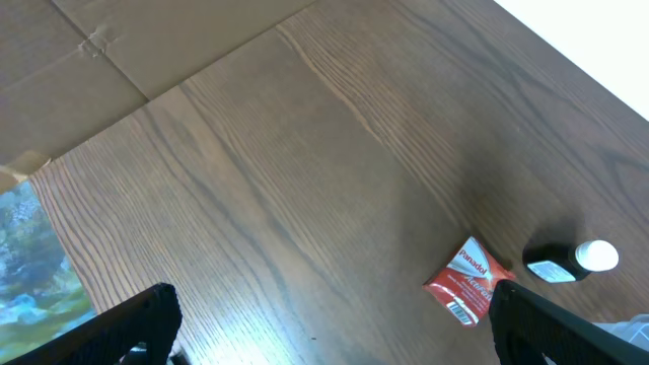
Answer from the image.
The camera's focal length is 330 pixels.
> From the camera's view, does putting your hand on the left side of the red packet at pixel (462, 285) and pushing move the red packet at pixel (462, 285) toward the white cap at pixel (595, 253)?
Yes
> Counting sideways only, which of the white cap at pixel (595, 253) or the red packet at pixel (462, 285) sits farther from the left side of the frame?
The white cap
